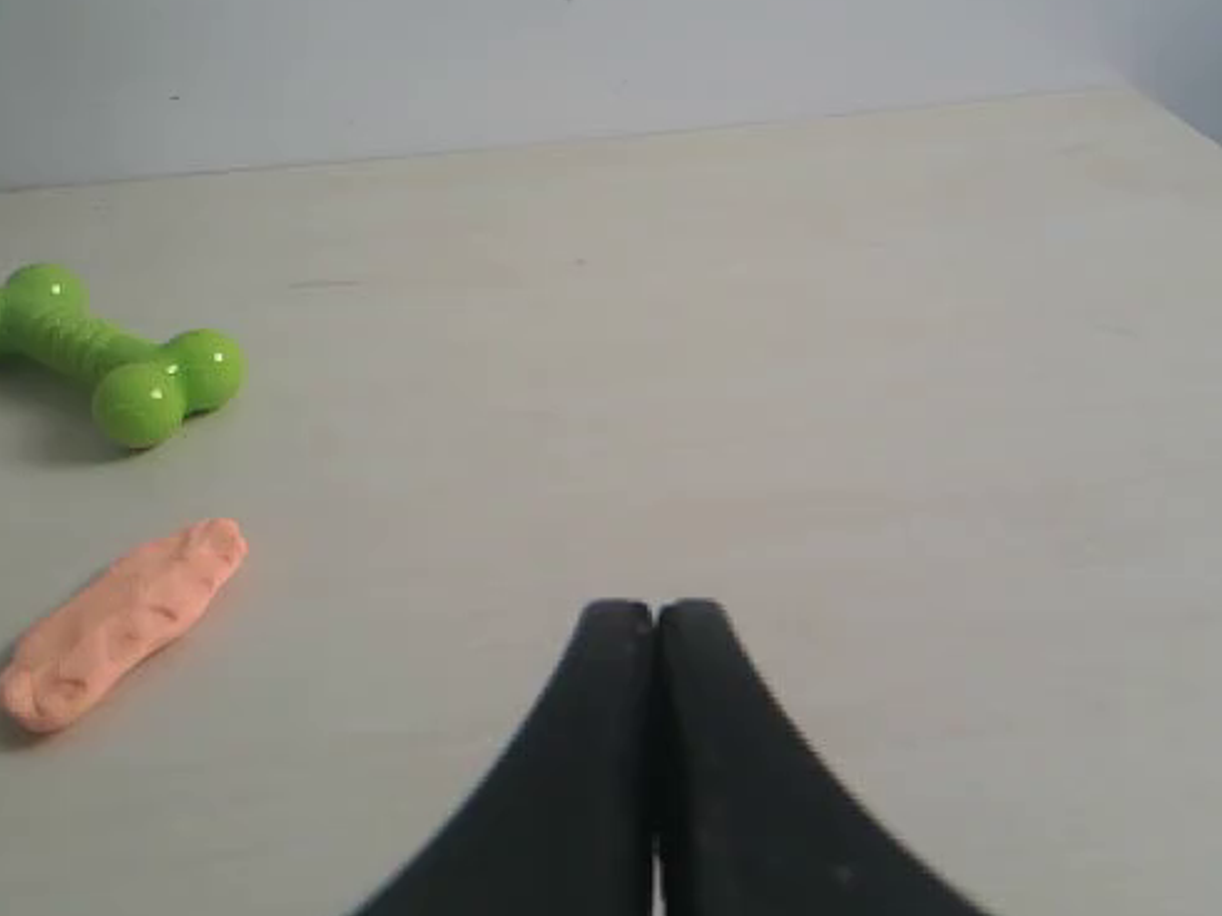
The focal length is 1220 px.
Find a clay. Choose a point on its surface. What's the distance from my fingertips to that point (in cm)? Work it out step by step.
Where the fingertips would meet: pixel (659, 696), depth: about 12.0 cm
Clay: pixel (120, 626), depth: about 36.5 cm
Ahead = object depth - fingertip depth = 36.5 - 12.0 = 24.5 cm
Right of the fingertips: about -15.6 cm
Down from the fingertips: about 4.7 cm
Distance = sqrt(ahead^2 + right^2 + down^2) = sqrt(24.5^2 + (-15.6)^2 + 4.7^2) = 29.4 cm
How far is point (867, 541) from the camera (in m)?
0.401
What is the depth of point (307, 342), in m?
0.520
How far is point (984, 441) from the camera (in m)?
0.444
